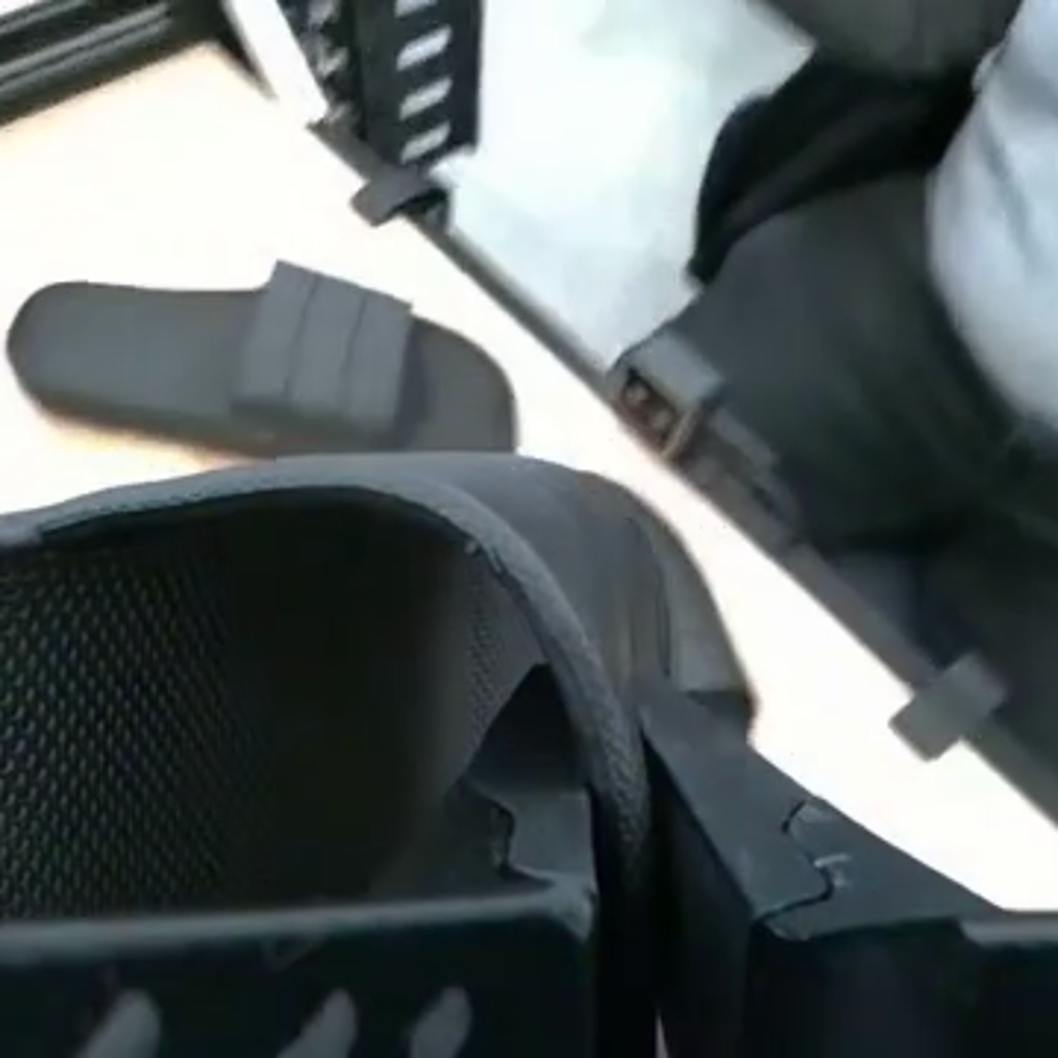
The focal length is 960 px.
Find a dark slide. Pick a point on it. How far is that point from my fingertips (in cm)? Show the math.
Where the fingertips would meet: at (607, 705), depth ≈ 11.0 cm
Dark slide: at (292, 368), depth ≈ 44.8 cm
Ahead = object depth − fingertip depth = 44.8 − 11.0 = 33.8 cm
Right of the fingertips ≈ -11.7 cm
Down from the fingertips ≈ -9.9 cm
Straight-line distance = √(ahead² + right² + down²) = √(33.8² + (-11.7)² + (-9.9)²) = 37.1 cm
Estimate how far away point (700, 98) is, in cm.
181.2
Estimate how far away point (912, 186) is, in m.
0.818
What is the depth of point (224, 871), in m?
0.150
